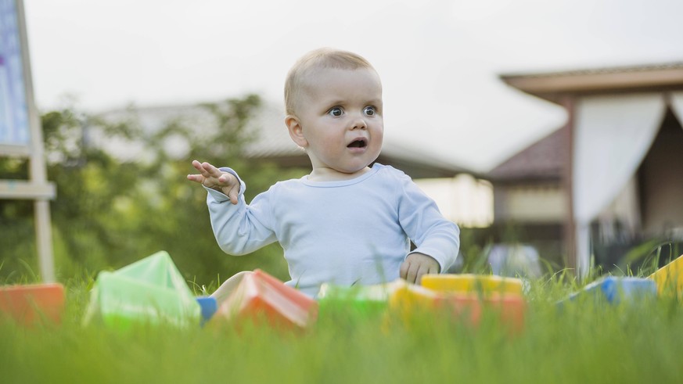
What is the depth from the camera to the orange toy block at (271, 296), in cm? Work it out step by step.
Edges: (221, 303), (316, 315)
Actual size across the view ≈ 10.3 cm
Apparent size = √((316 - 221)² + (315 - 303)²) = 96 px
Focal length ≈ 1490 px
Depth = focal length × actual size / apparent size = 1490 × 10.3 / 96 = 159.9 cm
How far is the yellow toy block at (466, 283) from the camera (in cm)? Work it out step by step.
Edges: (420, 282), (523, 285)
Actual size across the view ≈ 11.3 cm
Apparent size = √((523 - 420)² + (285 - 282)²) = 103 px
Depth = focal length × actual size / apparent size = 1490 × 11.3 / 103 = 163.5 cm
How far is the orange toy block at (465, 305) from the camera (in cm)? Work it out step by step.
Edges: (388, 298), (524, 312)
Actual size across the view ≈ 14.2 cm
Apparent size = √((524 - 388)² + (312 - 298)²) = 137 px
Depth = focal length × actual size / apparent size = 1490 × 14.2 / 137 = 154.4 cm
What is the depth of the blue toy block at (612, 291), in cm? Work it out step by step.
Edges: (578, 291), (655, 294)
Actual size across the view ≈ 8.8 cm
Apparent size = √((655 - 578)² + (294 - 291)²) = 77 px
Depth = focal length × actual size / apparent size = 1490 × 8.8 / 77 = 170.3 cm
